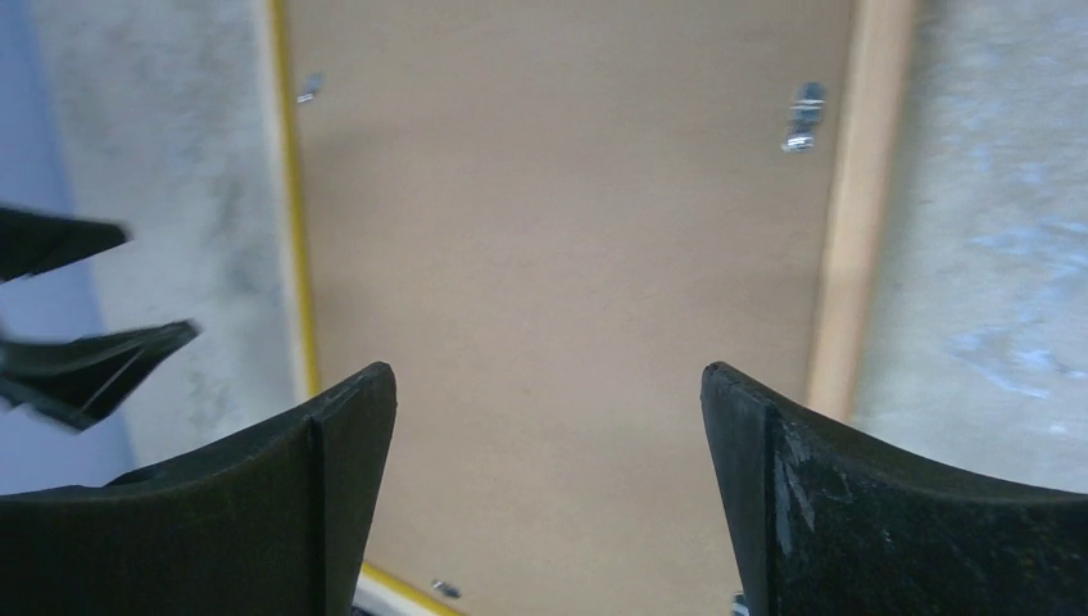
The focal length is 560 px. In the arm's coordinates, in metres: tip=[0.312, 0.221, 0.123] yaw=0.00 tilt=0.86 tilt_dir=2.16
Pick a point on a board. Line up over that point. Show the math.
Board: pixel (552, 231)
Where the gripper would land: (690, 305)
Error right in the image ≈ -0.070 m
Error up in the image ≈ 0.029 m
Image right, in the arm's axes = (cos(yaw), sin(yaw)) = (cos(0.00), sin(0.00)) = (1.000, 0.000)
Image up, in the arm's axes = (-sin(yaw), cos(yaw)) = (0.000, 1.000)
Move = error right × image right + error up × image up = -0.070 × (1.000, 0.000) + 0.029 × (0.000, 1.000) = (-0.070, 0.029) m
New position = tip + move = (0.312, 0.221) + (-0.070, 0.029) = (0.242, 0.250) m
Length of the move = √((-0.070)² + 0.029²) = 0.076 m
Lined up before moving (within 0.02 m)? 0.076 ≥ 0.02, so no
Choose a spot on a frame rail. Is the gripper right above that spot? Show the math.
Frame rail: pixel (847, 257)
Where the gripper would land: (690, 305)
Error right in the image ≈ 0.059 m
Error up in the image ≈ 0.024 m
Image right, in the arm's axes = (cos(yaw), sin(yaw)) = (cos(0.00), sin(0.00)) = (1.000, 0.000)
Image up, in the arm's axes = (-sin(yaw), cos(yaw)) = (0.000, 1.000)
Move = error right × image right + error up × image up = 0.059 × (1.000, 0.000) + 0.024 × (0.000, 1.000) = (0.059, 0.024) m
New position = tip + move = (0.312, 0.221) + (0.059, 0.024) = (0.371, 0.245) m
Length of the move = √(0.059² + 0.024²) = 0.064 m
Lined up (within 0.02 m)? 0.064 ≥ 0.02, so no
